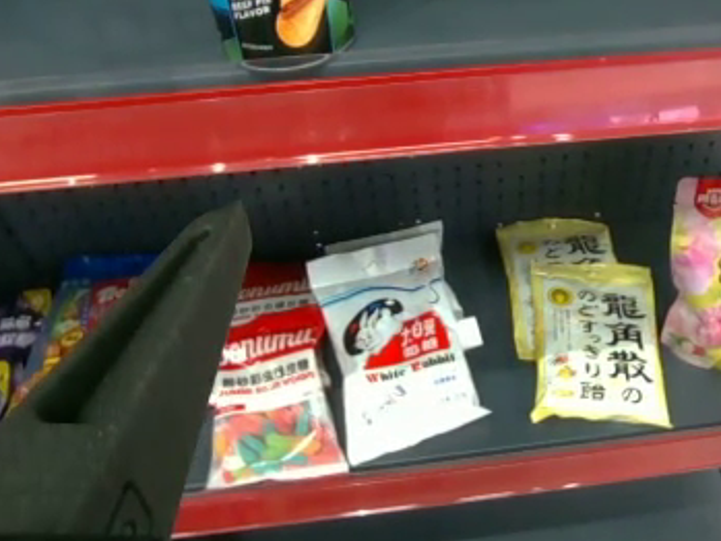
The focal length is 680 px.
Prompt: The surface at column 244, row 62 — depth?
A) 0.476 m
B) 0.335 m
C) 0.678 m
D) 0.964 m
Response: B

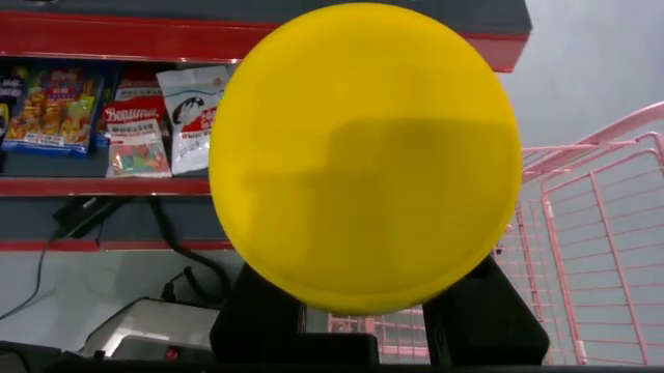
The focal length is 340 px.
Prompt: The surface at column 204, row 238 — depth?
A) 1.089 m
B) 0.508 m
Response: A

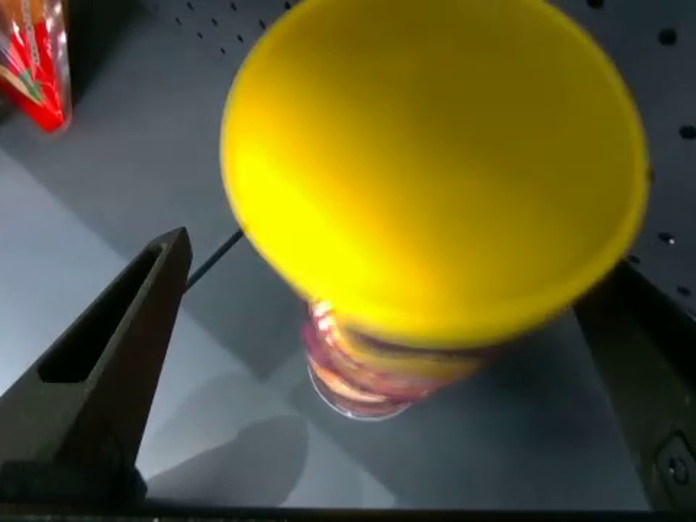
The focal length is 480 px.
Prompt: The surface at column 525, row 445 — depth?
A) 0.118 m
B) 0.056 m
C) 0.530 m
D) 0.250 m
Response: D

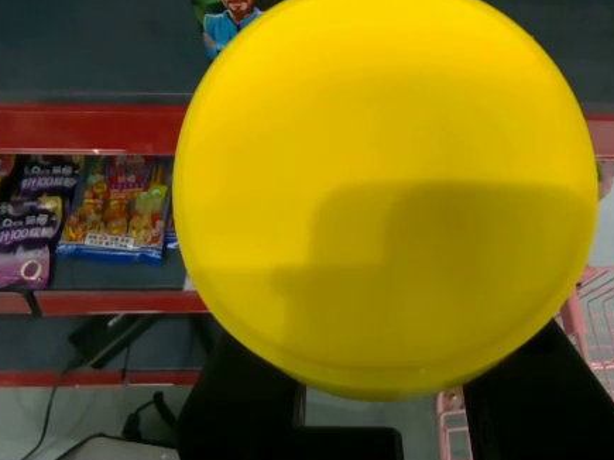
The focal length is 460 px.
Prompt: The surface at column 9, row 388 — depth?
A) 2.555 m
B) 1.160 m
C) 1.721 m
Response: B

